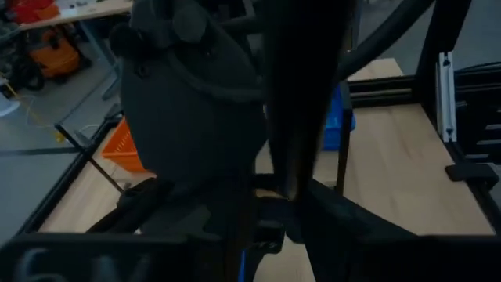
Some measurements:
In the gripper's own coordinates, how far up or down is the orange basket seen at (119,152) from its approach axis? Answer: 9.7 centimetres down.
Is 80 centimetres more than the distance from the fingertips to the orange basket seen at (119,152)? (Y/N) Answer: Y.
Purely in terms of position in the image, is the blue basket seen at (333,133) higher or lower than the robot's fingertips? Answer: Higher.
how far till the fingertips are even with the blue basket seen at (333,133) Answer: 26.7 centimetres.
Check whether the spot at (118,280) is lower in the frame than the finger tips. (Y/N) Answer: Y.
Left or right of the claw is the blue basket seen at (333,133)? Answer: Right.
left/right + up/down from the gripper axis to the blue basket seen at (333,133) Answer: 11.0 centimetres right, 6.1 centimetres down.
